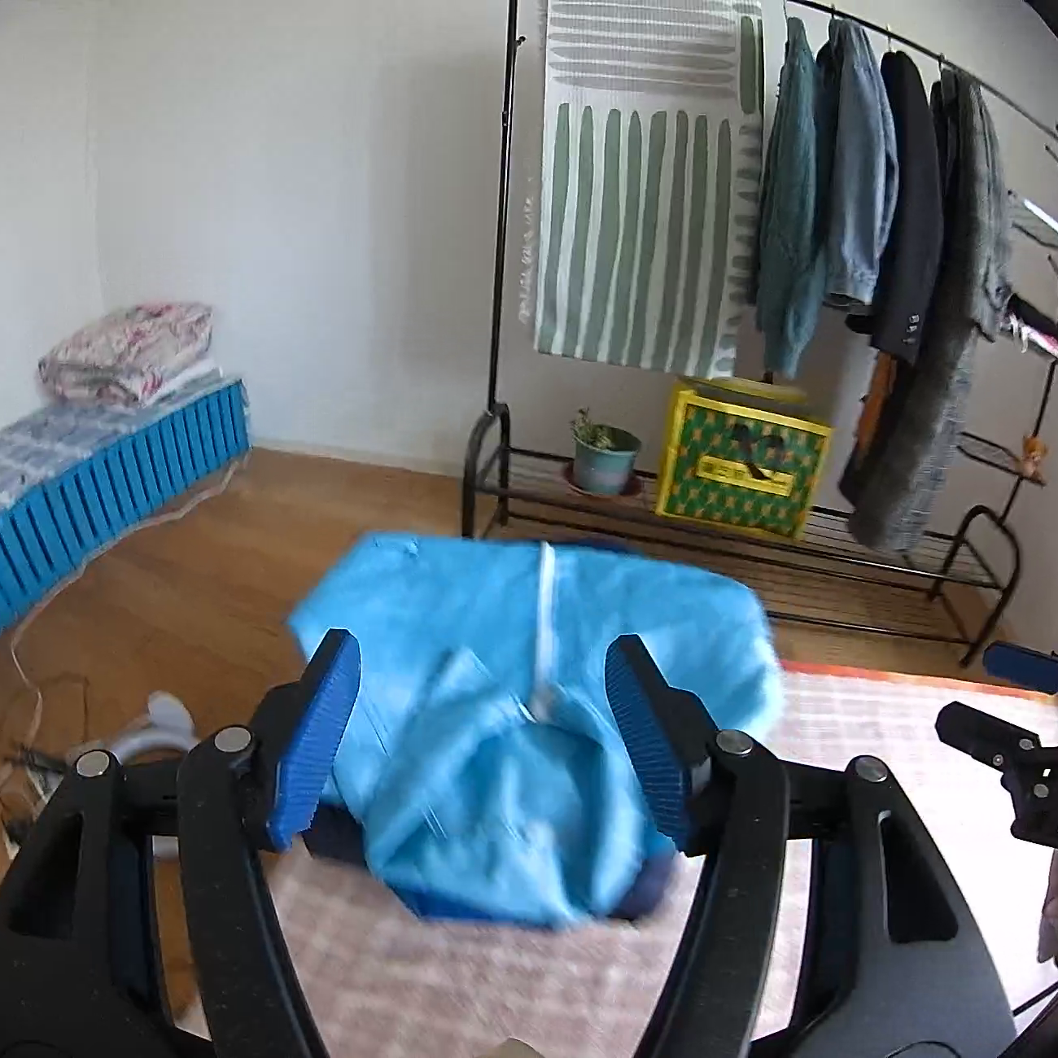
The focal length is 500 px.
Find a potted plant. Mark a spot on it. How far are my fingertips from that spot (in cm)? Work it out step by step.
Where the fingertips would meet: at (475, 648), depth ≈ 13.1 cm
Potted plant: at (603, 449), depth ≈ 103.2 cm
Ahead = object depth − fingertip depth = 103.2 − 13.1 = 90.1 cm
Right of the fingertips ≈ 27.0 cm
Down from the fingertips ≈ -18.0 cm
Total distance = √(ahead² + right² + down²) = √(90.1² + 27.0² + (-18.0)²) = 95.8 cm
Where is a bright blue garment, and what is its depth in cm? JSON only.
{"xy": [485, 776], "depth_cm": 27.9}
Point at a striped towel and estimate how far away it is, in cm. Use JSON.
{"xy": [653, 126], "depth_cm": 69.4}
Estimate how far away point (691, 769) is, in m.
0.068
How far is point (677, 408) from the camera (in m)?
0.917
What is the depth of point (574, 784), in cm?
27.3
